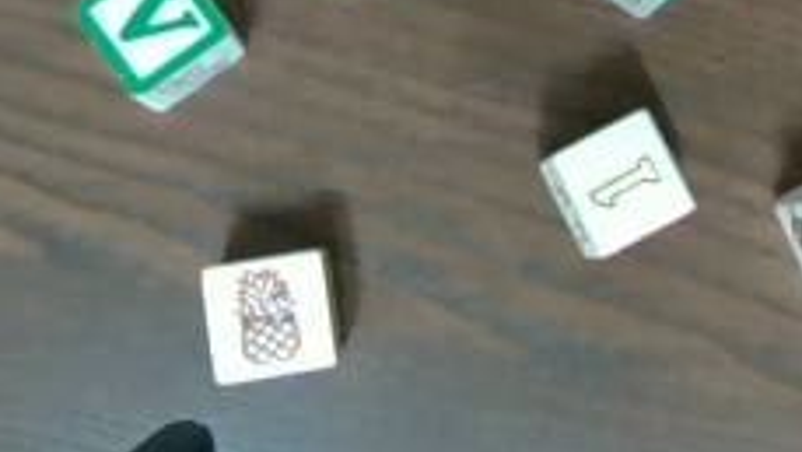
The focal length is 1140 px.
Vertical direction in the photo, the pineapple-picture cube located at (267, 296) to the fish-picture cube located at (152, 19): up.
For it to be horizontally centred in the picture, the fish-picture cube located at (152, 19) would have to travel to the right.
